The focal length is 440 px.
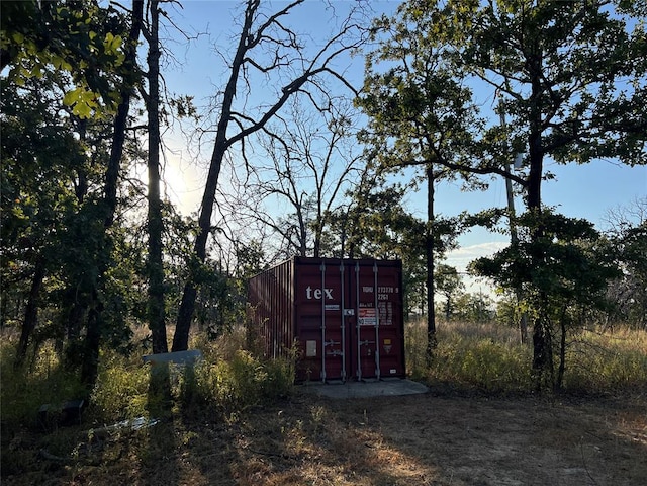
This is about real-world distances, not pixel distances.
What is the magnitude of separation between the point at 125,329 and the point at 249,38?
11.0 m

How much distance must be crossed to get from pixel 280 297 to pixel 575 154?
279 inches

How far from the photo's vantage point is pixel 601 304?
780cm

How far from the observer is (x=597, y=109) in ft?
28.6

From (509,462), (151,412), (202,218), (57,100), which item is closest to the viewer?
(509,462)

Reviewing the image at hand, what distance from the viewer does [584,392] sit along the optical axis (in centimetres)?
876

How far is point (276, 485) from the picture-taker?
4.16 metres

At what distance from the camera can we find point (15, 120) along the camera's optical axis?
19.9 ft

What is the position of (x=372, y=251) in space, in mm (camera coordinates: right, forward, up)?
(1618, 14648, -284)

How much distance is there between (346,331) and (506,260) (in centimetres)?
350

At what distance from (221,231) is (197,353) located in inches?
177

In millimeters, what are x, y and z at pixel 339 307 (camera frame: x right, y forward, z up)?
(329, 9320, -1348)

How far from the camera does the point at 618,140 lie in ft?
27.7

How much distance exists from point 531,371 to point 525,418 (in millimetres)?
2624

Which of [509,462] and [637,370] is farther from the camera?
[637,370]

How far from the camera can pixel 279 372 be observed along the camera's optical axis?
772 cm

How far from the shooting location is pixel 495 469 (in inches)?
182

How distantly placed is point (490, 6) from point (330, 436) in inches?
343

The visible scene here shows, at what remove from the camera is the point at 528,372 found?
30.3 ft

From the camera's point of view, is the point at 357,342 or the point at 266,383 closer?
the point at 266,383

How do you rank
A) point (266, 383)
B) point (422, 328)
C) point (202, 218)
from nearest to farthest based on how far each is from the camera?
point (266, 383), point (202, 218), point (422, 328)

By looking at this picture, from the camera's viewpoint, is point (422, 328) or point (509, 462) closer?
point (509, 462)

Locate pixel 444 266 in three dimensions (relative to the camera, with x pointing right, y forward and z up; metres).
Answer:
(4.22, 15.48, -0.83)
